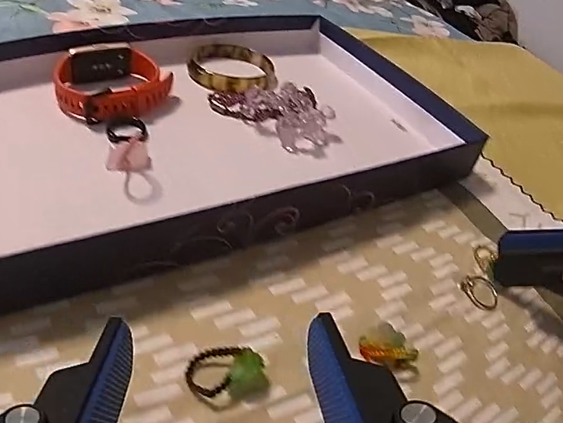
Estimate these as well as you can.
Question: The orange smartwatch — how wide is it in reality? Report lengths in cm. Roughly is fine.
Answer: Close to 7 cm.

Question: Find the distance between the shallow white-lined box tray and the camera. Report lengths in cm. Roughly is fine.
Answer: Depth: 20 cm.

